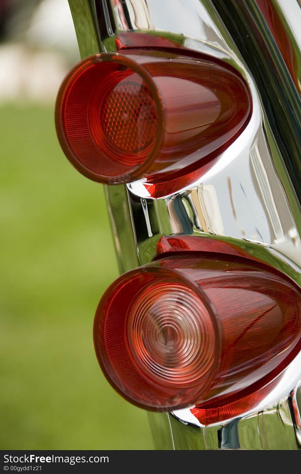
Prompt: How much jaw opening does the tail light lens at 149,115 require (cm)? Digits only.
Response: 10.5

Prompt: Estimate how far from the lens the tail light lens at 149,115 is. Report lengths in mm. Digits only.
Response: 624

